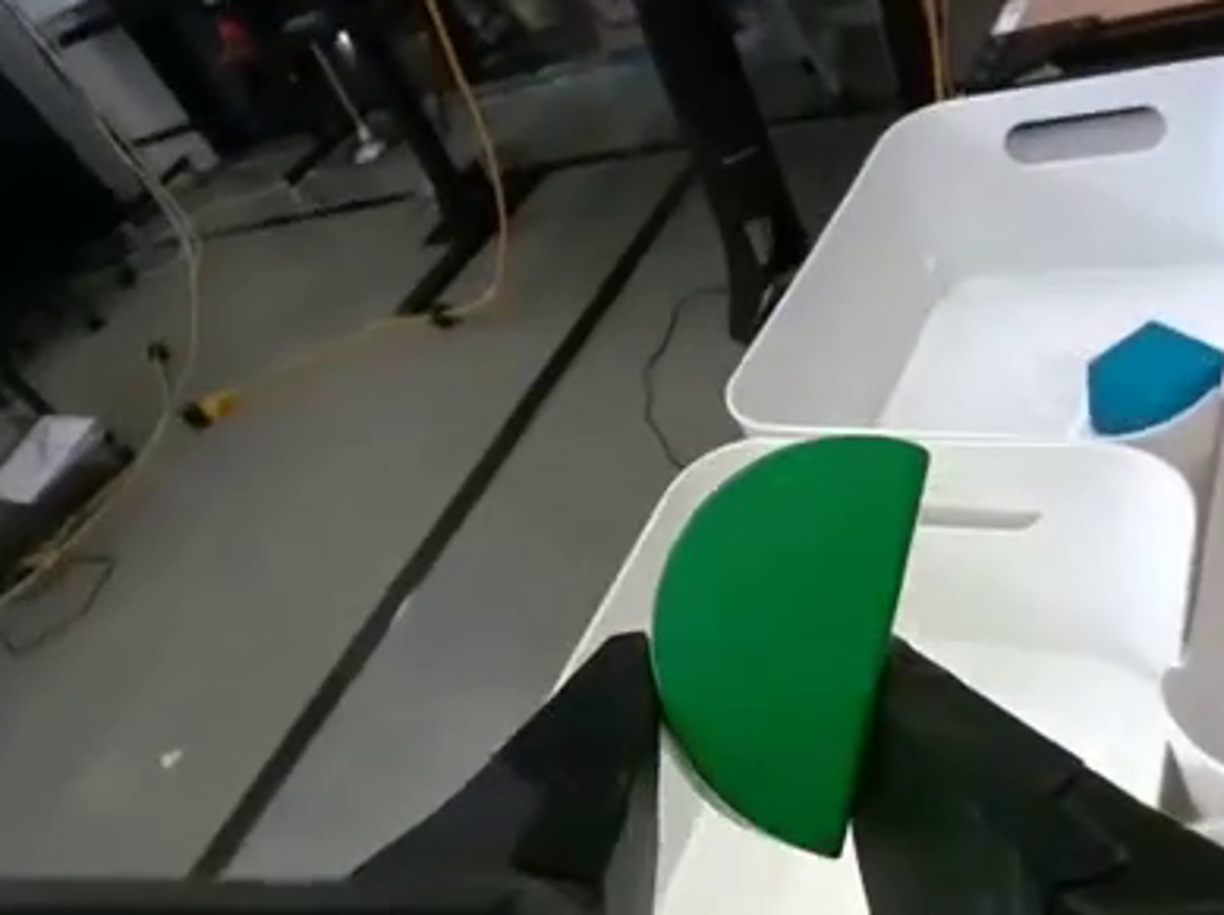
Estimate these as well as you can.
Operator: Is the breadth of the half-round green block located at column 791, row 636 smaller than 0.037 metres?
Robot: yes
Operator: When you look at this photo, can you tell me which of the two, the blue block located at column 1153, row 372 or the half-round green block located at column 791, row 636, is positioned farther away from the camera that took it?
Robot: Of the blue block located at column 1153, row 372 and the half-round green block located at column 791, row 636, the one sitting further away is the blue block.
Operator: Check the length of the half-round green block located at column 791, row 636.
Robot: Physically, the half-round green block located at column 791, row 636 is about 0.036 metres in length.
